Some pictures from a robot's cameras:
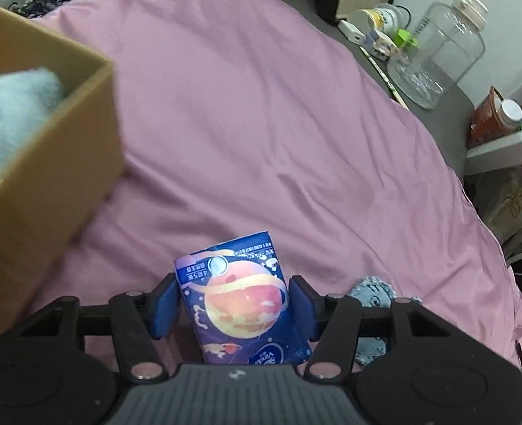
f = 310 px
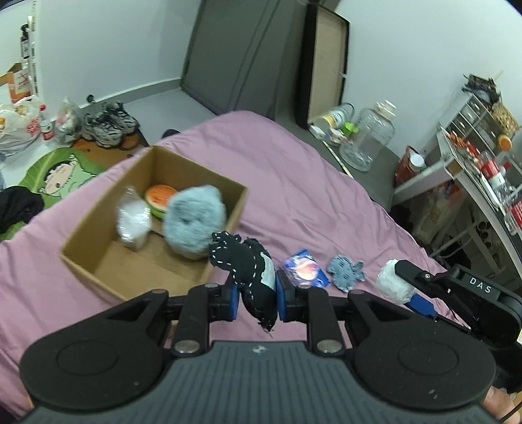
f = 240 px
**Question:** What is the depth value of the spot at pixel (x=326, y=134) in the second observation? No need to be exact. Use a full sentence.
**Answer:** The depth of the spot at pixel (x=326, y=134) in the second observation is 72 centimeters.

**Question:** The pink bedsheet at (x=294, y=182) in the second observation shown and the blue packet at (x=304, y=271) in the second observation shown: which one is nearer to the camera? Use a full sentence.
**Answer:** The nearer to the camera, of the pink bedsheet at (x=294, y=182) in the second observation shown and the blue packet at (x=304, y=271) in the second observation shown, is the blue packet.

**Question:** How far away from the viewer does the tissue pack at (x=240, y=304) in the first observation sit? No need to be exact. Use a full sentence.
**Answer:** The range from the camera to the tissue pack at (x=240, y=304) in the first observation is 13 centimeters.

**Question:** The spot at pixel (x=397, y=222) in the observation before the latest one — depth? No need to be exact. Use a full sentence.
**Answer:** The camera's distance to the spot at pixel (x=397, y=222) in the observation before the latest one comes out to 26 centimeters.

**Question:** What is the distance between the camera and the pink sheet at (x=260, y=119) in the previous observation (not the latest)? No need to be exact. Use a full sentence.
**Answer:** The pink sheet at (x=260, y=119) in the previous observation (not the latest) is at a depth of 24 centimeters.

